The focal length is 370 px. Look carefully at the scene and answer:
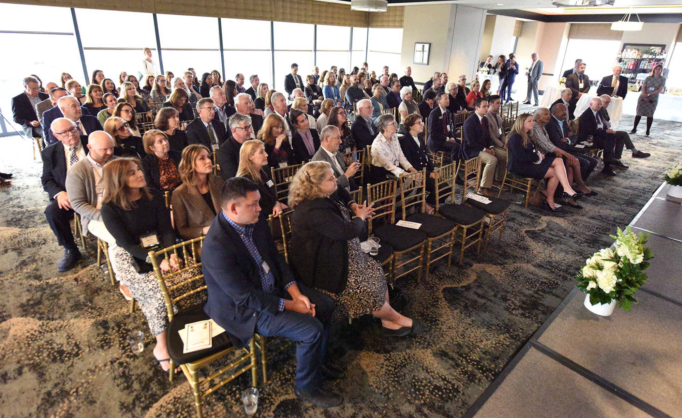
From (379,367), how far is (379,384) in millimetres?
147

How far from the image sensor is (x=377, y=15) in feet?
46.3

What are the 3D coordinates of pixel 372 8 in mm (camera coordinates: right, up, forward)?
(655, 4172, 7711)

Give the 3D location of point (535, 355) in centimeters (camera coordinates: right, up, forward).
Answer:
(113, -85, 216)

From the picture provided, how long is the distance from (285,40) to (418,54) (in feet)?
14.7

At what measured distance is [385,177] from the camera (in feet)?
14.8

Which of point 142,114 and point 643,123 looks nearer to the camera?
point 142,114

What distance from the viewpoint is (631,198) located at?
18.7 feet

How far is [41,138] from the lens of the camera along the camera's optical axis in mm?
6477

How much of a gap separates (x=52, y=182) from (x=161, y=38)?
25.9 ft

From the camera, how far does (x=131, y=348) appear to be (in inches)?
104

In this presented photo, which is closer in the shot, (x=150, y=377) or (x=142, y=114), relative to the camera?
(x=150, y=377)

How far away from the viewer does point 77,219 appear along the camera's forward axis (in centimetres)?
377

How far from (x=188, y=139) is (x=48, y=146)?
1445mm

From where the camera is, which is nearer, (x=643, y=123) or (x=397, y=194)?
(x=397, y=194)

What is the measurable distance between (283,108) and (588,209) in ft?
15.0

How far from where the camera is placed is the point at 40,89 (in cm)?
699

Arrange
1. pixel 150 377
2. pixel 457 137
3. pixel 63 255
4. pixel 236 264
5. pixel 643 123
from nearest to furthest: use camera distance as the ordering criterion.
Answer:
pixel 236 264, pixel 150 377, pixel 63 255, pixel 457 137, pixel 643 123

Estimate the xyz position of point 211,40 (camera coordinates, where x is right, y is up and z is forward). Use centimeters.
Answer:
(-381, 494, 1090)

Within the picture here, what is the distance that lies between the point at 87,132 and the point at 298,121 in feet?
8.70

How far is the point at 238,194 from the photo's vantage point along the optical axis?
80.1 inches

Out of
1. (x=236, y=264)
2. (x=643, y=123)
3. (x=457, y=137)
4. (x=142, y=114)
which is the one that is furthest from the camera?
(x=643, y=123)

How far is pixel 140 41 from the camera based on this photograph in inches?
375
